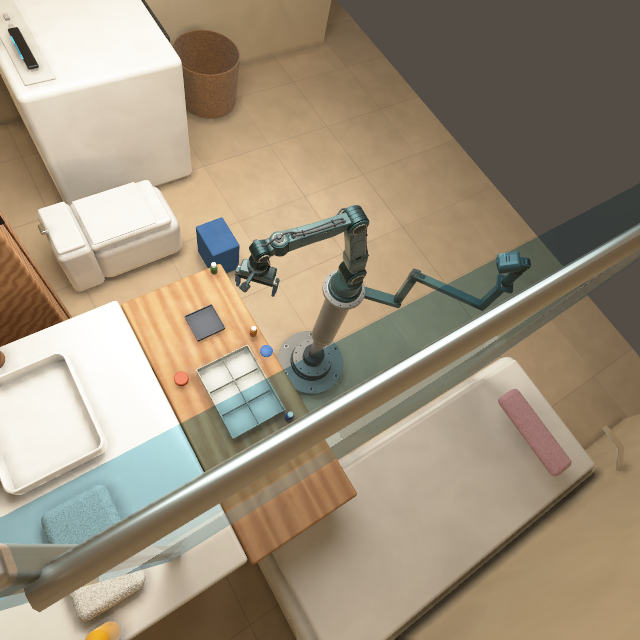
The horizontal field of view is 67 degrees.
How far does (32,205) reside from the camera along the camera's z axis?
2.896 metres

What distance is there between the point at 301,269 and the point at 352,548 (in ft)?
5.500

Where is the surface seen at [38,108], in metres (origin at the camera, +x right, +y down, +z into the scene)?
(-1.311, -0.985, 2.236)

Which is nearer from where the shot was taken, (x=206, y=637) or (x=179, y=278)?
(x=206, y=637)

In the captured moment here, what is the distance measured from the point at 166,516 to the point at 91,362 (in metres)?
1.480

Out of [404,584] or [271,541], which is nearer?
[271,541]

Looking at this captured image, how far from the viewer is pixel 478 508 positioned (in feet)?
6.887

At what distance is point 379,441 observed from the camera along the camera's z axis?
2198 millimetres

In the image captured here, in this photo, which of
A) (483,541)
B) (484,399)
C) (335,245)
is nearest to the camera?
(483,541)

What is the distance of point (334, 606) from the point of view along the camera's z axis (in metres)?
1.845

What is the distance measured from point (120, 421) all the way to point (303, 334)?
1.327 meters

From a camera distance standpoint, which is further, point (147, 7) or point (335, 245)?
point (335, 245)

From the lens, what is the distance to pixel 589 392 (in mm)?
3029

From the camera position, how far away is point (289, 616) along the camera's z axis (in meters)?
1.884

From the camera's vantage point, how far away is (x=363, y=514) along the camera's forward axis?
2005 mm

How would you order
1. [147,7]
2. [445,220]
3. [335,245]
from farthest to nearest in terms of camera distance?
[445,220], [335,245], [147,7]

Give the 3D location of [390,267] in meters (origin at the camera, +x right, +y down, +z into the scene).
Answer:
(0.465, -0.346, 3.165)

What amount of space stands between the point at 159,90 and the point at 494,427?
7.854 ft

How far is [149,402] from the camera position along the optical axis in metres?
1.683

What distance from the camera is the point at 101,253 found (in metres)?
2.543

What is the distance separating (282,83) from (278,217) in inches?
50.01

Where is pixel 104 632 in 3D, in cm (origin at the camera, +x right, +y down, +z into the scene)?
(-56.5, 81.9, 125.9)

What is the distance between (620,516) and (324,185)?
254.6cm
